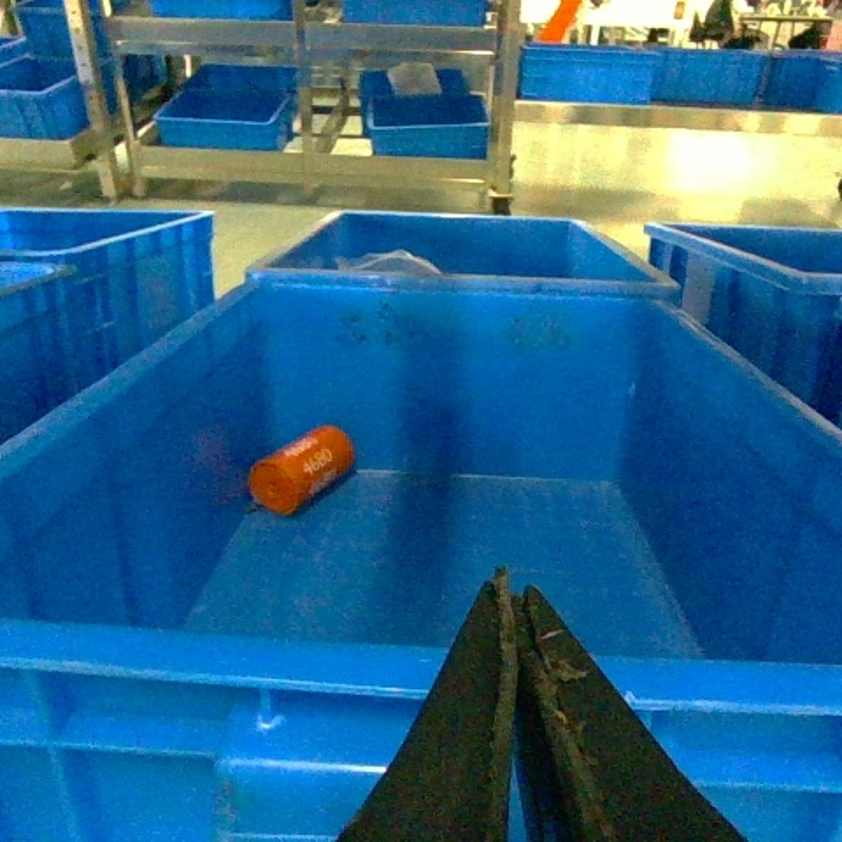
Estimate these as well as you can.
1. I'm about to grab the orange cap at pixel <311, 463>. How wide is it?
4.3 cm
